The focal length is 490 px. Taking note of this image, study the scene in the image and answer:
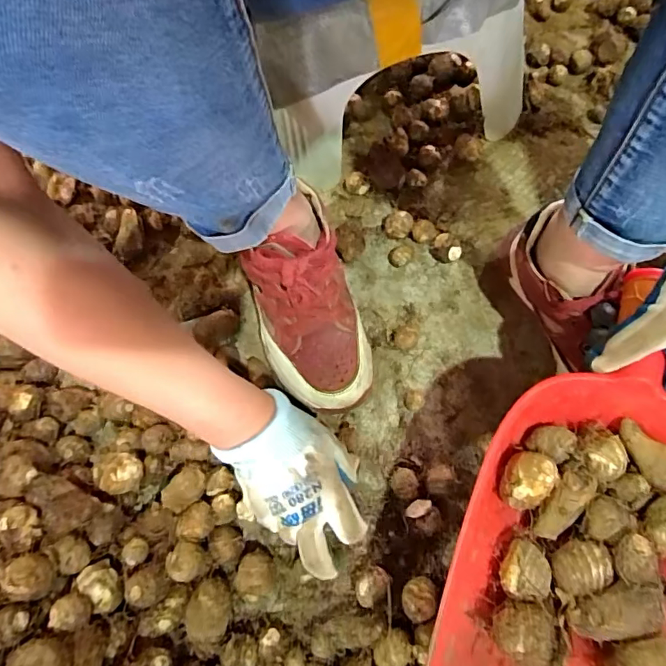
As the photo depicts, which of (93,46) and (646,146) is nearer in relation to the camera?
(93,46)

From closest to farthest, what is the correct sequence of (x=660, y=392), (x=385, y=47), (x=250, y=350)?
(x=660, y=392) → (x=385, y=47) → (x=250, y=350)

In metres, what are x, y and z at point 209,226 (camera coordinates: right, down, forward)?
(-0.080, -0.071, 0.330)

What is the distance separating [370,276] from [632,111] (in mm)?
324

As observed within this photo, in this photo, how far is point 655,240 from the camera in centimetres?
29.0

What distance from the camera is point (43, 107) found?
158 millimetres

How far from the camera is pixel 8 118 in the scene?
0.164 metres

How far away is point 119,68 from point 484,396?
41.0cm

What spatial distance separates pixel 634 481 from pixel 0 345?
59.7 cm

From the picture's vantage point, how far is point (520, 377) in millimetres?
471

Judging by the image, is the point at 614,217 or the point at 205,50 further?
the point at 614,217

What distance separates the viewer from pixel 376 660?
14.96 inches

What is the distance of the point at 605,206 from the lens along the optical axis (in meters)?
0.293

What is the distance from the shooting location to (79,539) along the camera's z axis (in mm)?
421

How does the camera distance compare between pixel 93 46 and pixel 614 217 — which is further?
pixel 614 217

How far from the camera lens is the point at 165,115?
0.183m

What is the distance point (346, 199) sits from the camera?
57.4 centimetres

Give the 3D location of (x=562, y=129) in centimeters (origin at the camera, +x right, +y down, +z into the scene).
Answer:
(28.6, -25.3, 57.5)

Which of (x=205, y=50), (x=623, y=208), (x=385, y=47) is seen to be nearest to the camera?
(x=205, y=50)

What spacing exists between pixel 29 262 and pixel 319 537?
0.265 metres

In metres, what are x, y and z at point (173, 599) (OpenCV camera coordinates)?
(-0.130, 0.220, 0.420)

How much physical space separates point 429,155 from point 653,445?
1.267 ft

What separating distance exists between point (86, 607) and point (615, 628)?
37.4 cm
